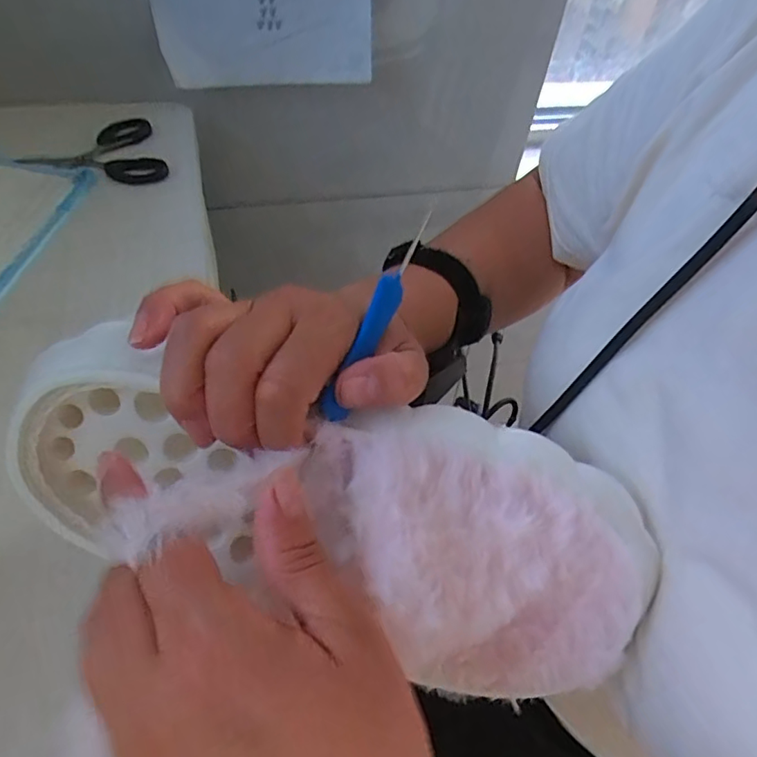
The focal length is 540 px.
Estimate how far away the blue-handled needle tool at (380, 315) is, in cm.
22.3
